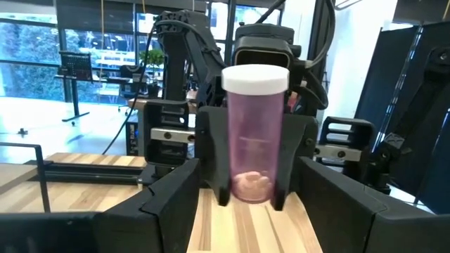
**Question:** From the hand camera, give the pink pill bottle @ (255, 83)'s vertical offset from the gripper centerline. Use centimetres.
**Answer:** 4.2 cm up.

